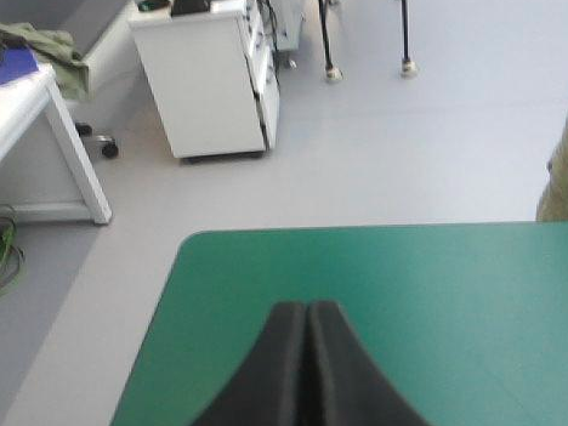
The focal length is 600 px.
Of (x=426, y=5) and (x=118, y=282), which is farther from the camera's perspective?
(x=426, y=5)

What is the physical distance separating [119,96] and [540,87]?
2.001m

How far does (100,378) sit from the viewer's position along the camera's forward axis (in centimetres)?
174.1

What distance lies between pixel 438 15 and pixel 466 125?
3.545 feet

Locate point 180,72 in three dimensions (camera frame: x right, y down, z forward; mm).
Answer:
(-376, -512, 2174)

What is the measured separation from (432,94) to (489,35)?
594 millimetres

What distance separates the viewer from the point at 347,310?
0.693 m

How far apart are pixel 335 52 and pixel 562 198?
7.005ft

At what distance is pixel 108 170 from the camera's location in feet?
8.472

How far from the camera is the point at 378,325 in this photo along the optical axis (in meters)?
0.668

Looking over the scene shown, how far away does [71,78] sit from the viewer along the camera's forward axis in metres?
2.241

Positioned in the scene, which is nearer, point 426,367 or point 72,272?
point 426,367

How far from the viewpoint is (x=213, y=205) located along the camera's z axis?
2.266 metres

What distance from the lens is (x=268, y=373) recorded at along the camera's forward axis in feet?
0.292

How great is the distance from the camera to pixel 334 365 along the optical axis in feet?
0.298

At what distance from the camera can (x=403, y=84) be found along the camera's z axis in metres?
2.681

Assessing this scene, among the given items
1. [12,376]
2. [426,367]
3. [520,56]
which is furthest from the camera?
[520,56]

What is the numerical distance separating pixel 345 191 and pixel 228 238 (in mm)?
1387

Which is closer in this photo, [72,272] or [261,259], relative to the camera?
[261,259]

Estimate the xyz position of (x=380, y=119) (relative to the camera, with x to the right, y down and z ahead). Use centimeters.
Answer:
(40.7, -39.5, 250.1)

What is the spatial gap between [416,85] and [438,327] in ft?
7.088

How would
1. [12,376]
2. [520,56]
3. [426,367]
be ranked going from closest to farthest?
[426,367], [12,376], [520,56]

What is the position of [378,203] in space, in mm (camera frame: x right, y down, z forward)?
(329, -34, 2087)
